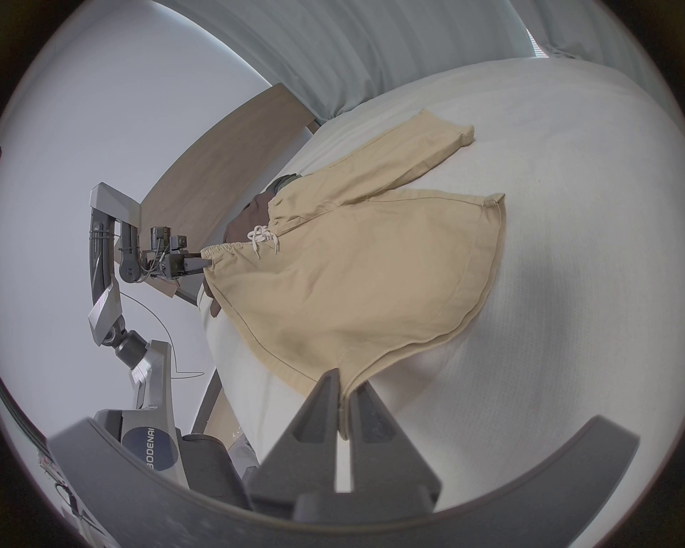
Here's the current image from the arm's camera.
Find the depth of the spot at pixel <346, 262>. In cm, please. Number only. 22
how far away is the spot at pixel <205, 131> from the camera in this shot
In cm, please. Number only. 76
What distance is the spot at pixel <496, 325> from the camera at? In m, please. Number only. 0.10
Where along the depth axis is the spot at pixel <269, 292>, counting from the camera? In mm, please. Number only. 264
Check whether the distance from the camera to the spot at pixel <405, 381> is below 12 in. Yes
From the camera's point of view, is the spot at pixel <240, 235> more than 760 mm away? No
